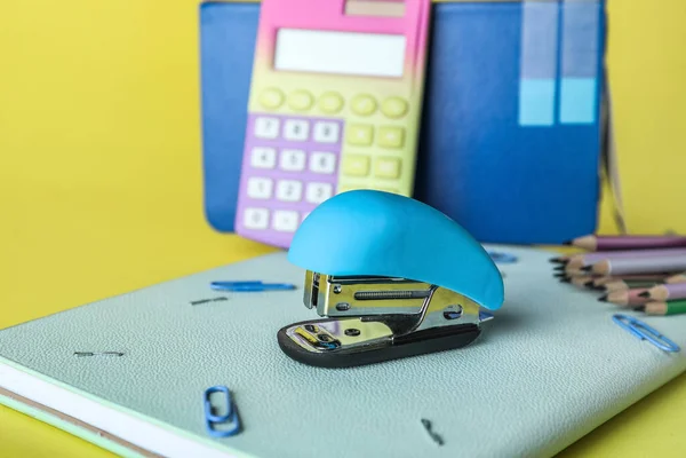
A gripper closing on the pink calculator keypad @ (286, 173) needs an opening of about 0.038 meters.
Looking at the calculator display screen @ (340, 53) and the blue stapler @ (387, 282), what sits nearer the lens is the blue stapler.
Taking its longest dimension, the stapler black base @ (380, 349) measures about 0.055 meters.
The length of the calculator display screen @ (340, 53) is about 0.051 meters.
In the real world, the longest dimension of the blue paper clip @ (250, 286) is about 0.028 meters.
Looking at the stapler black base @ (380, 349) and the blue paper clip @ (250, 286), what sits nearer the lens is the stapler black base.
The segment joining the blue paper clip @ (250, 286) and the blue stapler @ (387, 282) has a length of 0.070 meters.
